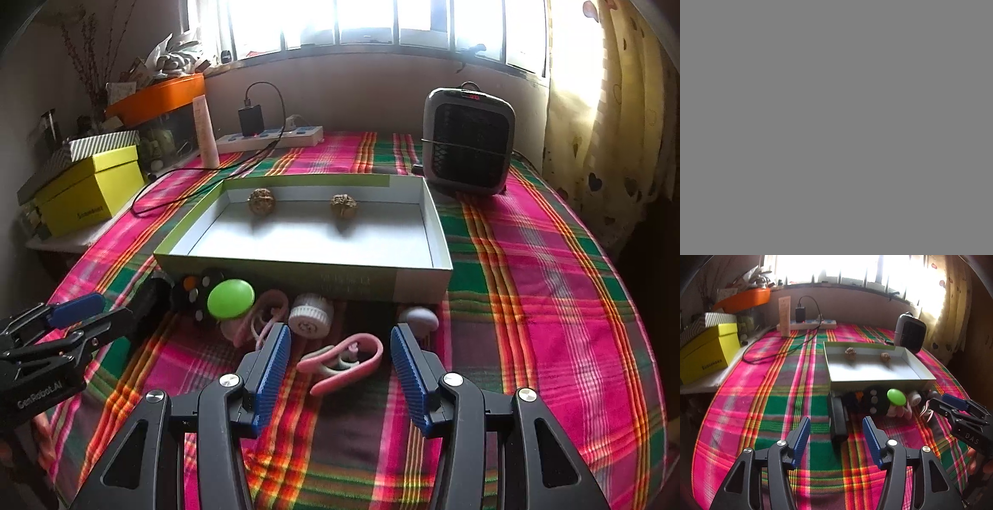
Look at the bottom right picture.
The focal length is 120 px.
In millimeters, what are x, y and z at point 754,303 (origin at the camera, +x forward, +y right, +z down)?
(301, -319, -328)

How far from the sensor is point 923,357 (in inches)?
14.62

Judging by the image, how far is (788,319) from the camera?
1.071 ft

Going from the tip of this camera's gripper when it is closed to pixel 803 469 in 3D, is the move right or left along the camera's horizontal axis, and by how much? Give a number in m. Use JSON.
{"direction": "left", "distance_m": 0.037}

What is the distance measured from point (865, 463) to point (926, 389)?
0.208 metres

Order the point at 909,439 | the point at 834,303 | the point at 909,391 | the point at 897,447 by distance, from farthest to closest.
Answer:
1. the point at 834,303
2. the point at 909,391
3. the point at 909,439
4. the point at 897,447

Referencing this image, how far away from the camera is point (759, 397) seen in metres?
0.176

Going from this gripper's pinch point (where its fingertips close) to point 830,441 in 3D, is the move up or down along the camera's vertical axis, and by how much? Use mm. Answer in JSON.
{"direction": "down", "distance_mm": 32}

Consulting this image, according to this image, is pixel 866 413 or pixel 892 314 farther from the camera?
pixel 892 314

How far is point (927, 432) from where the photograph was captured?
149 mm

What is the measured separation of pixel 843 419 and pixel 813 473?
2.90 inches

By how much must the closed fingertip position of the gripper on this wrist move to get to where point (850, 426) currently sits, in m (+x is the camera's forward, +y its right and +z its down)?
(0.027, 0.020, 0.017)

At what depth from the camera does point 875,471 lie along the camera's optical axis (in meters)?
0.113

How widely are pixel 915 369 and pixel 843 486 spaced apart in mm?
308

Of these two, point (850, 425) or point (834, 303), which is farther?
point (834, 303)

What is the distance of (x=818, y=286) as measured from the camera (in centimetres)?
44.1

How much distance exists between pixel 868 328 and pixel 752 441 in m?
0.625

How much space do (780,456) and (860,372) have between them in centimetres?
21.8

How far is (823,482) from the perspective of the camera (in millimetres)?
102

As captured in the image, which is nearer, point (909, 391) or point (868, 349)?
point (909, 391)

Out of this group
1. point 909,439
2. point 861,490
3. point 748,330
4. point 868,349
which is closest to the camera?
point 861,490

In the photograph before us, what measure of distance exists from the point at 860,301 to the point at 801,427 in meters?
0.667

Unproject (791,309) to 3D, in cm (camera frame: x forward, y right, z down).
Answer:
(49.1, -23.3, -40.5)

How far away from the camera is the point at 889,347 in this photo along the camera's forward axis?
29.5cm

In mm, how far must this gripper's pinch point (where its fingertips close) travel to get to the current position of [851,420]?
40

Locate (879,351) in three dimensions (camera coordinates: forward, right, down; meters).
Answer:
(0.301, 0.114, -0.098)

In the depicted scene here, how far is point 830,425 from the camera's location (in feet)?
0.462
